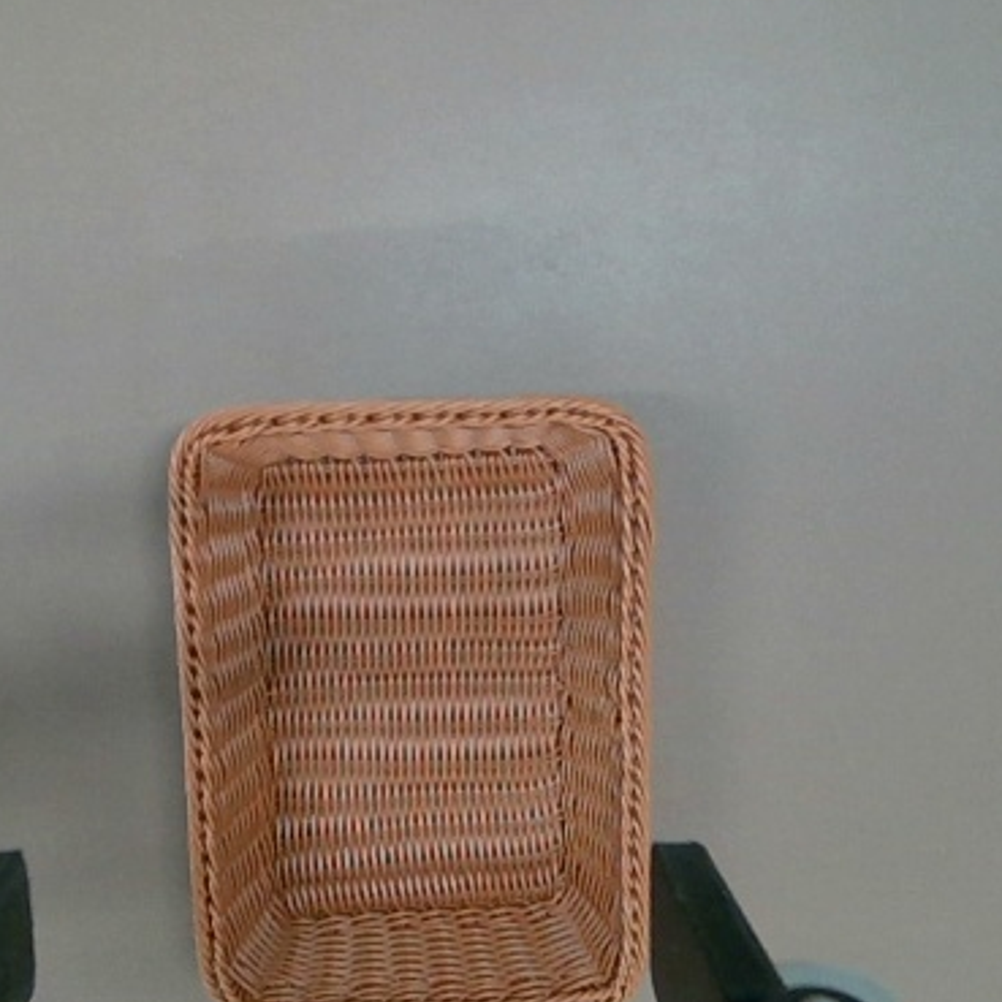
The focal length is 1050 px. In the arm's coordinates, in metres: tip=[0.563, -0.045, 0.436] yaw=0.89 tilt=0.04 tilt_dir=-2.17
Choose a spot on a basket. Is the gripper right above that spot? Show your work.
Basket: pixel (414, 585)
Spot straight below the gripper: (416, 496)
Offset right in the image ≈ -0.001 m
Offset up in the image ≈ -0.051 m
Image right, in the arm's axes = (cos(yaw), sin(yaw)) = (cos(0.89), sin(0.89)) = (0.629, 0.777)
Image up, in the arm's axes = (-sin(yaw), cos(yaw)) = (-0.777, 0.629)
Move = offset right × image right + offset up × image up = -0.001 × (0.629, 0.777) + (-0.051) × (-0.777, 0.629) = (0.039, -0.033) m
Target = tip + move = (0.563, -0.045) + (0.039, -0.033) = (0.602, -0.078) m
Length of the move = √(0.039² + (-0.033)²) = 0.051 m
Lined up (within 0.02 m)? 0.051 ≥ 0.02, so no
